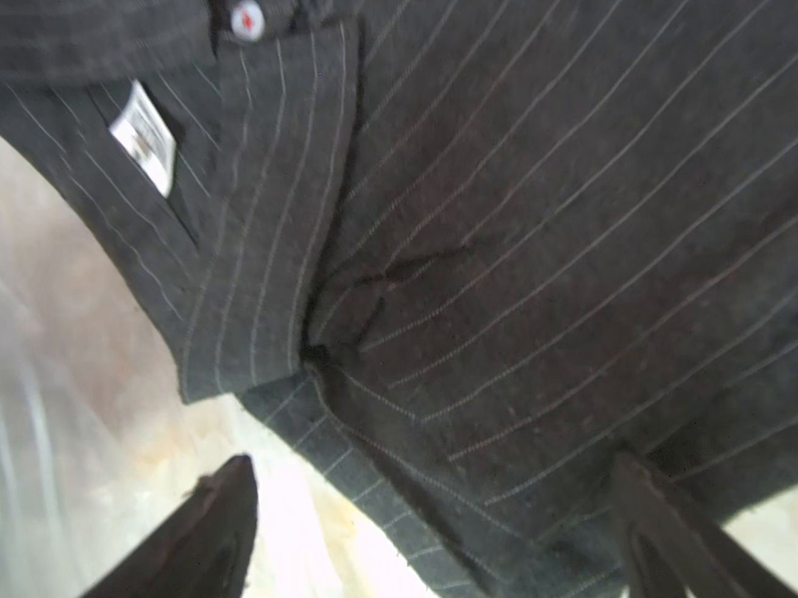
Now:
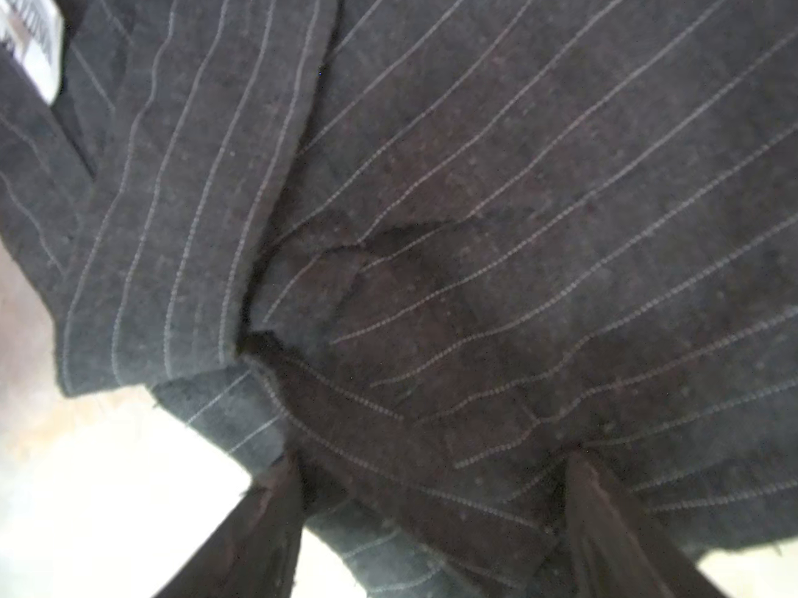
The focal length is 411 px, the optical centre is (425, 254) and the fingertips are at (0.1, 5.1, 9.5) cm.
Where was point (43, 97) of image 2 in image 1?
[161, 193]
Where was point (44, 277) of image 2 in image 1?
[164, 319]
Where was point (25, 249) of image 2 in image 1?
[151, 301]
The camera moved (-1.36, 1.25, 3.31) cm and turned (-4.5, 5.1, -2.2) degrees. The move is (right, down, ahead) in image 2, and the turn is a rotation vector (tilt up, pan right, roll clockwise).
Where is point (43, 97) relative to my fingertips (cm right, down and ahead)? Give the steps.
Match in image 1: (161, 193)
Lens distortion: small, but non-square pixels can throw off triangulation
Depth ≈ 11.8 cm
Right of the camera ≈ -11.0 cm
Down from the camera ≈ -4.2 cm
From the fingertips = (right, down, depth) − fingertips = (-11.0, -4.2, 11.8) − (0.1, 5.1, 9.5) = (-11.1, -9.3, 2.3) cm
Between the fingers? no
